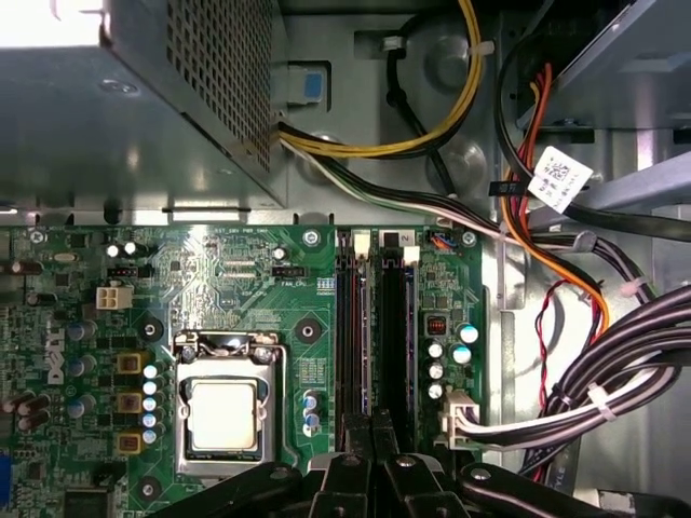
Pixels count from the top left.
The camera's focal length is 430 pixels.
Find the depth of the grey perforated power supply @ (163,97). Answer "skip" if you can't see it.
7.8 cm

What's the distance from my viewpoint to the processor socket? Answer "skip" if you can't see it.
19.2 cm

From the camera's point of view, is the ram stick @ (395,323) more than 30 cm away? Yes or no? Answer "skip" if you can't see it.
no

